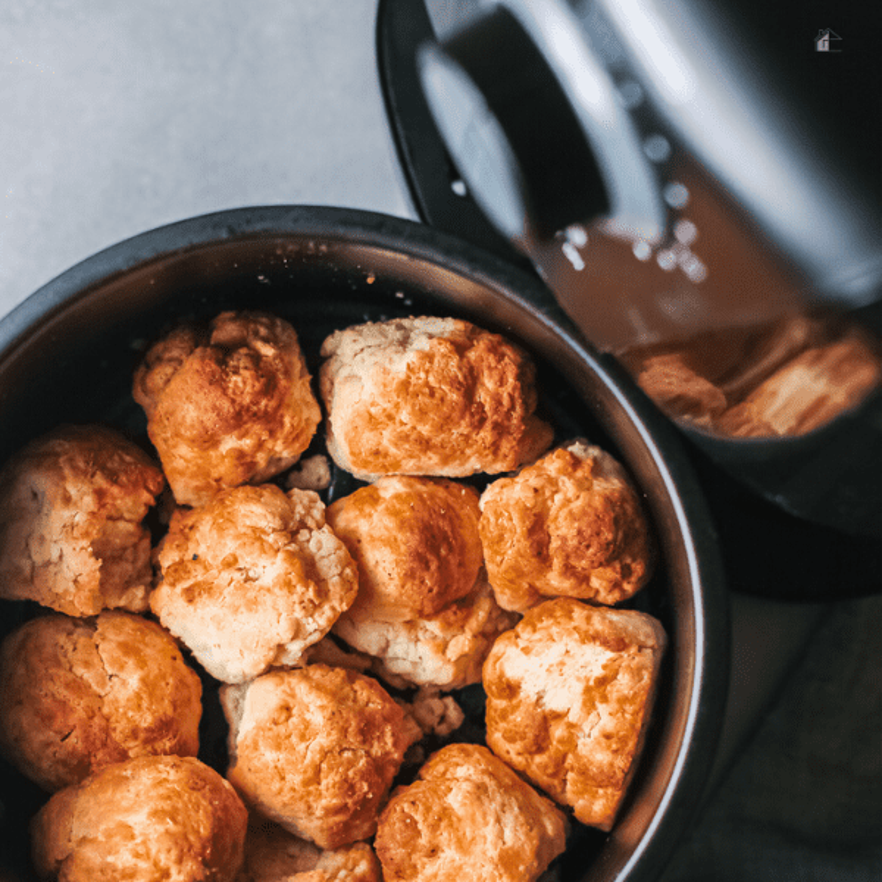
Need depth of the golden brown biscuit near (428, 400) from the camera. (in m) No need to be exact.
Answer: About 0.31m.
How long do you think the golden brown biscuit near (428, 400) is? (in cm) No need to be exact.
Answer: About 6cm.
